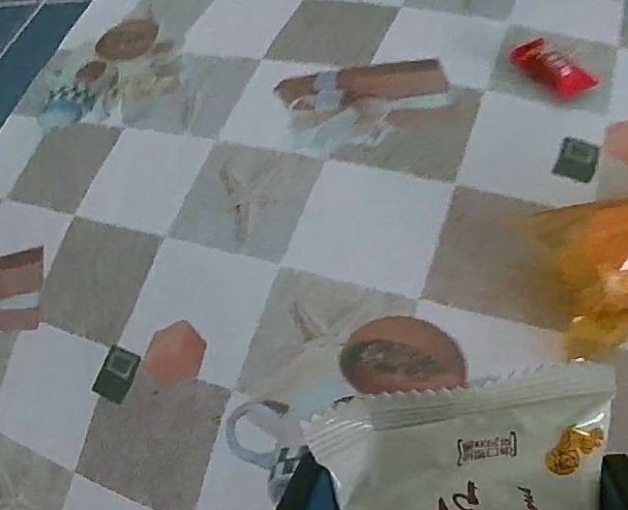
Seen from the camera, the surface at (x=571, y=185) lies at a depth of 26 centimeters.
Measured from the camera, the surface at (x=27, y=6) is 46 centimeters away.
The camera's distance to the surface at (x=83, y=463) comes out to 25 centimeters.
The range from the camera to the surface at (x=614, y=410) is 21 centimeters.
